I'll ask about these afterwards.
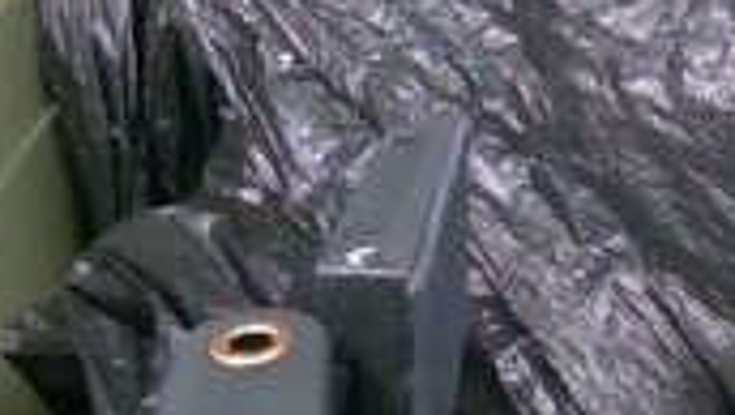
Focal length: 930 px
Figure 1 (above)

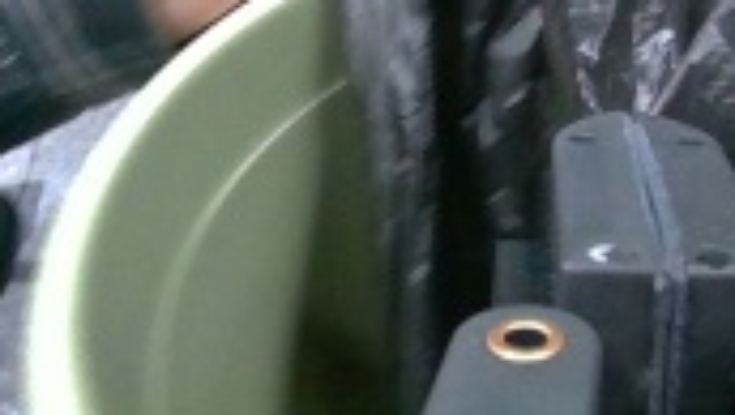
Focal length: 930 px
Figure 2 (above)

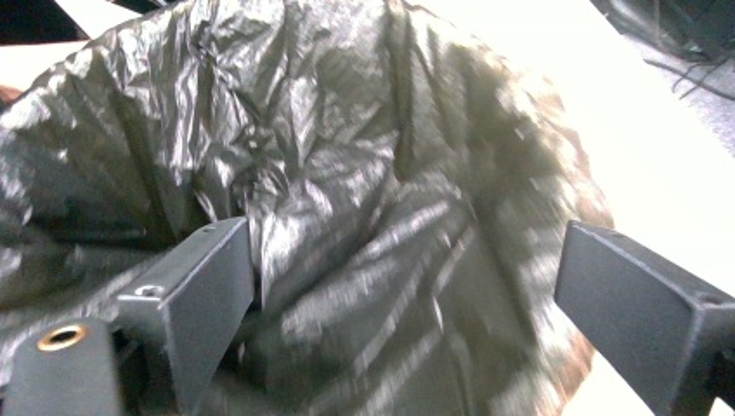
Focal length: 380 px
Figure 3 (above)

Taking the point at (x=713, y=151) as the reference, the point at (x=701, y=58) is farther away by 94.4 cm.
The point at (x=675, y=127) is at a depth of 38.7 cm.
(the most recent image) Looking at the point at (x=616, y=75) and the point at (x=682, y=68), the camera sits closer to the point at (x=616, y=75).
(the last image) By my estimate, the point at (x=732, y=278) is 32.0 cm from the camera.
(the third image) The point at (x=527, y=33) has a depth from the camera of 44.3 cm.
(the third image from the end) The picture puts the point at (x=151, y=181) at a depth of 21.6 cm.
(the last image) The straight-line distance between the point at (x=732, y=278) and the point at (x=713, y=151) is 13.3 cm.
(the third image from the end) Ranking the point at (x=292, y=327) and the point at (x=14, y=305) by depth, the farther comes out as the point at (x=14, y=305).
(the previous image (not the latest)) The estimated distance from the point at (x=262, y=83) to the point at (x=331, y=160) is 2.9 cm.
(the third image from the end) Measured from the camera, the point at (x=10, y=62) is 21.4 cm away.
